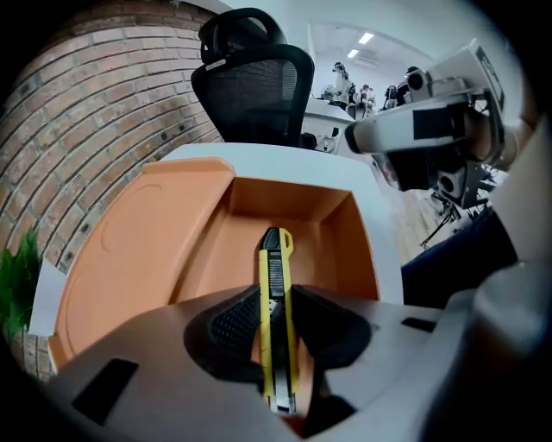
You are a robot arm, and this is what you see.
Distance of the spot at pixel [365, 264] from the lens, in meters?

0.084 metres

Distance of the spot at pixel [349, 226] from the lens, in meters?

0.113 metres

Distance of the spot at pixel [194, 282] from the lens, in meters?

0.101 metres

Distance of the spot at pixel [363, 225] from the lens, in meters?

0.094 metres

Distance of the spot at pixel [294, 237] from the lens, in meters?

0.147 metres

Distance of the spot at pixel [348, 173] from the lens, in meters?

0.244 metres

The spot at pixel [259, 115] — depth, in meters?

0.399 metres

